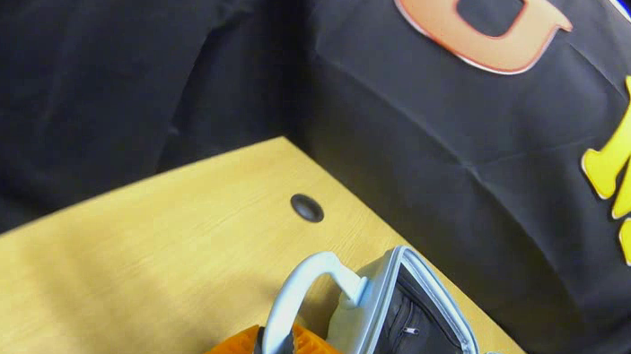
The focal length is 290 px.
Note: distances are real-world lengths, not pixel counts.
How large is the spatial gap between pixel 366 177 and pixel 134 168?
44.5cm

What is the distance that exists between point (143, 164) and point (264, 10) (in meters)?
0.41

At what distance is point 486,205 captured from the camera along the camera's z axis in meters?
0.42

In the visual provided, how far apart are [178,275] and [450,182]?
41.5 cm

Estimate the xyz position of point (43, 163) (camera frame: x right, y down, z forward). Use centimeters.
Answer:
(-50.6, -4.8, 35.2)

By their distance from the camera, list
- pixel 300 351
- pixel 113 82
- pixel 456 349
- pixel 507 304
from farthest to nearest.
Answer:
pixel 507 304 → pixel 113 82 → pixel 456 349 → pixel 300 351

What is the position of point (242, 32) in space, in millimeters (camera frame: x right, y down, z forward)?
(-120, -299, 440)

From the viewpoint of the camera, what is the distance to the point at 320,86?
457 mm

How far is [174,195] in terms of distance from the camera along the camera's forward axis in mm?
243

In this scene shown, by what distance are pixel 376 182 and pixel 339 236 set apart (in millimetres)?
155

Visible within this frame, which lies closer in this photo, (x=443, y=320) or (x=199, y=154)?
(x=443, y=320)

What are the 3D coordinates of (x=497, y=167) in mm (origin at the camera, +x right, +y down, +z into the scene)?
(297, -26, 395)

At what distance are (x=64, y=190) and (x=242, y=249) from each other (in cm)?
46.2

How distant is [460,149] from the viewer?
411mm

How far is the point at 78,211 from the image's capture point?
0.534ft

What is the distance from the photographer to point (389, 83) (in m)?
0.42

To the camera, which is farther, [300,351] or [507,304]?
[507,304]

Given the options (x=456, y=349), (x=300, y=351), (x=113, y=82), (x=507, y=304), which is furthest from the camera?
(x=507, y=304)

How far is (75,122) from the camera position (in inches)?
14.12

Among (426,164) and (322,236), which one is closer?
(322,236)

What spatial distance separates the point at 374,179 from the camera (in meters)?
0.48

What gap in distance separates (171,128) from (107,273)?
0.43m

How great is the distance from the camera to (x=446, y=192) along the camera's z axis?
43.7cm
